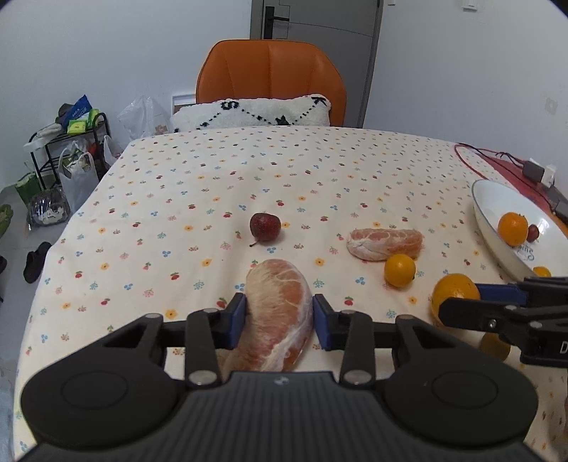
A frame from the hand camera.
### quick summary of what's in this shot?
A black gripper holds a peeled citrus-like segment over a table with a floral cloth, with small round fruits, another segment and a white bowl around it.

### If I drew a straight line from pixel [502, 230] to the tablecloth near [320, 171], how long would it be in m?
0.245 m

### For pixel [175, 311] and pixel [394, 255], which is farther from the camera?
pixel [394, 255]

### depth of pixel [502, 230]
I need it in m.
0.233 m

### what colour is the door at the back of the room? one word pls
Grey

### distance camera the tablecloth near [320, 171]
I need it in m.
0.319 m

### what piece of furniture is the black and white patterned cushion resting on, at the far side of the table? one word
Chair

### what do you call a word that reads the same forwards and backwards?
A palindrome

